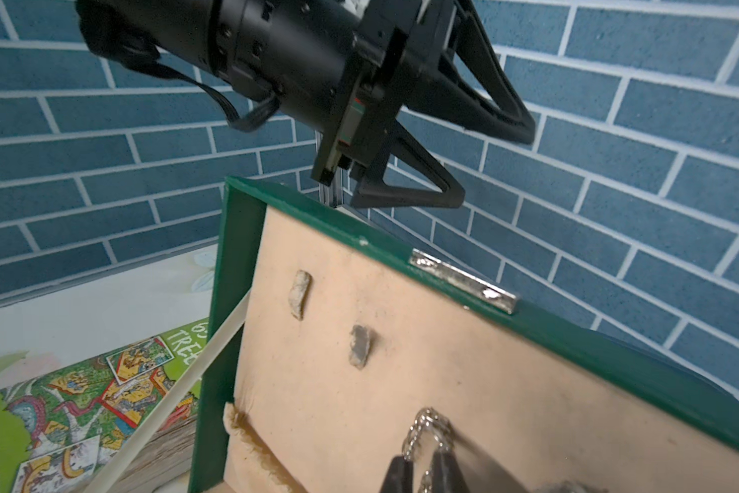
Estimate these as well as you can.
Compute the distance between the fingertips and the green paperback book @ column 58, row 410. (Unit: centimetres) 30
